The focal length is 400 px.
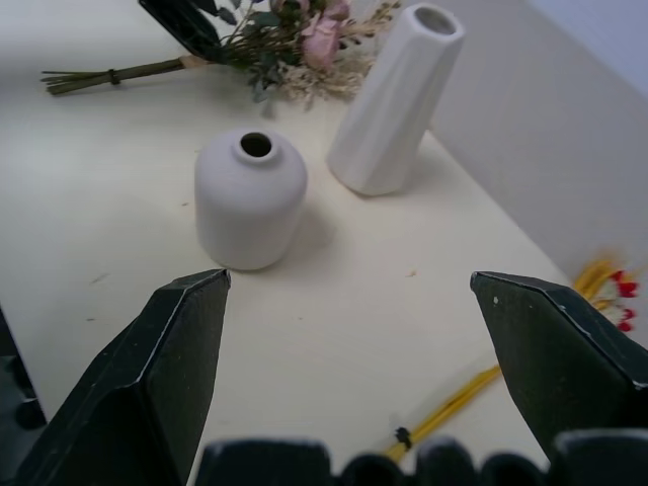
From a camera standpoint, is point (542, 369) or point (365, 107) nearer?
point (542, 369)

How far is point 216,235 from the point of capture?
0.869 feet

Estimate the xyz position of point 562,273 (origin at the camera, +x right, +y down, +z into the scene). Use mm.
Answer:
(229, 28, 378)

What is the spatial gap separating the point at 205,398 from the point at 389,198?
0.313 m

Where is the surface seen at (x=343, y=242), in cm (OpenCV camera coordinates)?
(1.9, -0.1, 33.4)

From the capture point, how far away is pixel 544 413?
0.247 ft

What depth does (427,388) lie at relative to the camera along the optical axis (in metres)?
0.285

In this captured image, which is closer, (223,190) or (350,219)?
(223,190)

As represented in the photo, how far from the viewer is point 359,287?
0.315m

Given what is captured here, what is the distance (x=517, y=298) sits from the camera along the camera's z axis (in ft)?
0.275

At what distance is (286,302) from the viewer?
29.2 cm

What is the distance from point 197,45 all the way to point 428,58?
0.647 feet

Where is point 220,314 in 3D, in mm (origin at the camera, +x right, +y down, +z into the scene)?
(-24, 17, 98)

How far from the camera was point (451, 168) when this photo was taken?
419mm

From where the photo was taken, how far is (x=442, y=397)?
28.4 centimetres

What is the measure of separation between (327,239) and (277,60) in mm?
190

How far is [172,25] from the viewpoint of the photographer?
327 mm

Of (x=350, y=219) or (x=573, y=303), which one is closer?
(x=573, y=303)

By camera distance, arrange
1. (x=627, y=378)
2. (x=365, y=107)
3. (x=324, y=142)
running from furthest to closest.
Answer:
(x=324, y=142) > (x=365, y=107) > (x=627, y=378)

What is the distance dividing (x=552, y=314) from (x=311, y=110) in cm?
37.2

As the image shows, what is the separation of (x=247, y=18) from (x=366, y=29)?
0.153 meters

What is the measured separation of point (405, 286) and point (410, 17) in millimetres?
195

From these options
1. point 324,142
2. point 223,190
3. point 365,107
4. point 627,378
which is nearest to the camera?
point 627,378
